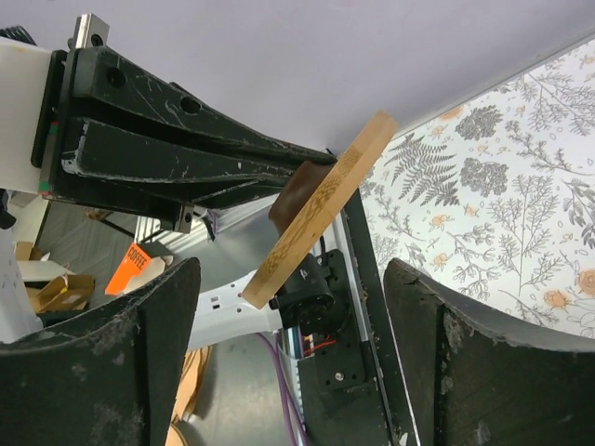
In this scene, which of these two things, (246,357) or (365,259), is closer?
(365,259)

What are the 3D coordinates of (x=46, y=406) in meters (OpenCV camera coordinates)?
(-0.040, 0.029, 0.058)

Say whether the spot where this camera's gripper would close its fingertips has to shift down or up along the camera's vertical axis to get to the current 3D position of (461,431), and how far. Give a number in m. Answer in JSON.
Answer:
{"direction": "down", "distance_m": 0.030}

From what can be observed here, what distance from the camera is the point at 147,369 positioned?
0.095 metres

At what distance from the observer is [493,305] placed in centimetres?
42.2

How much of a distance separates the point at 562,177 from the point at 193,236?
675 mm

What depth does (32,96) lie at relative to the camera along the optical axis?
142 mm

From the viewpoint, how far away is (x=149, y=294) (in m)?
0.103

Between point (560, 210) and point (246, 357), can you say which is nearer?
point (560, 210)

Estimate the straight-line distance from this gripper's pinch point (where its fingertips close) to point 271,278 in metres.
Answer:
0.011

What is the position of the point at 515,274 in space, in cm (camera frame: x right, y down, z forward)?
(25.6, 5.9, 42.1)

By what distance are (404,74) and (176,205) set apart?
487mm

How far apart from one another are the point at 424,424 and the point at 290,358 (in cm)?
46.9

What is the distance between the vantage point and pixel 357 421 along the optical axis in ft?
1.478

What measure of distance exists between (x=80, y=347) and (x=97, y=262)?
2.946 meters

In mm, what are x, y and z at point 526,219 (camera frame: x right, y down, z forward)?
(281, -6, 439)

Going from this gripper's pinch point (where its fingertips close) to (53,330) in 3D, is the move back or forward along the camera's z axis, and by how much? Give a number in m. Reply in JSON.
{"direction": "back", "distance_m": 0.068}

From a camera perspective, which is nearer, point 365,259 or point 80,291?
point 365,259

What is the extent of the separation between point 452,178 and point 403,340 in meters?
0.450

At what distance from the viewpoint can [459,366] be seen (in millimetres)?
81

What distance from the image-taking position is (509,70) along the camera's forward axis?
544 mm

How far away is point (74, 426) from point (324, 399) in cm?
46.9

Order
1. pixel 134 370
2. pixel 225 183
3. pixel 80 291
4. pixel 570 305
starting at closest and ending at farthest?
pixel 134 370 < pixel 225 183 < pixel 570 305 < pixel 80 291

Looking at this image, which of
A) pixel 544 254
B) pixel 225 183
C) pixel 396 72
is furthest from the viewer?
pixel 396 72

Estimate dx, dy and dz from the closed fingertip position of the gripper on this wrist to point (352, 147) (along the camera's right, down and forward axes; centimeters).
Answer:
(2.5, -4.8, -0.4)

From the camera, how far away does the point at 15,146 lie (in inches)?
5.55

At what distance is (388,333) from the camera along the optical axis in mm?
484
